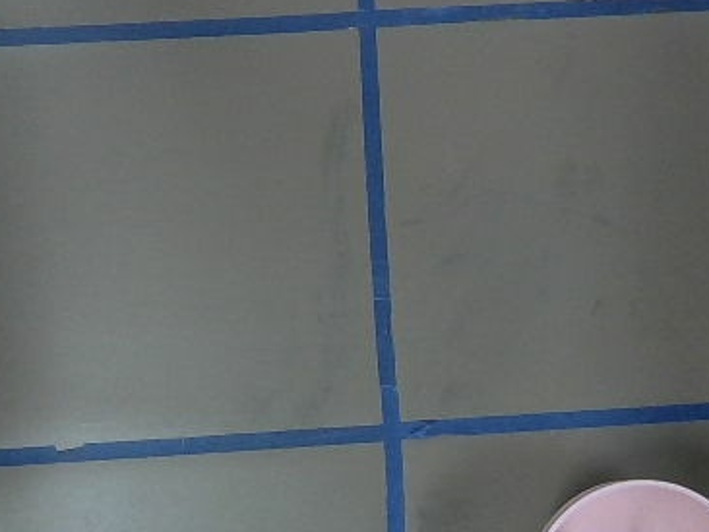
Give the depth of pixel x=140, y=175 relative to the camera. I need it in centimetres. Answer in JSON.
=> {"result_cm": 51.3}
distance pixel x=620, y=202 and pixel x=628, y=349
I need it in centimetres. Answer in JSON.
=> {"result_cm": 8.5}
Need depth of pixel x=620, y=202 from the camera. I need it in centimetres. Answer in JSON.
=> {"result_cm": 51.3}
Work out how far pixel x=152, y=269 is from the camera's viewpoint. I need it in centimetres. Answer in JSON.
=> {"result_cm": 51.1}
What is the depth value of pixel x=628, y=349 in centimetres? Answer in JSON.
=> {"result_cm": 51.0}
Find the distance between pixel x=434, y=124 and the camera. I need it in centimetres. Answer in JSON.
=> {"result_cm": 51.4}
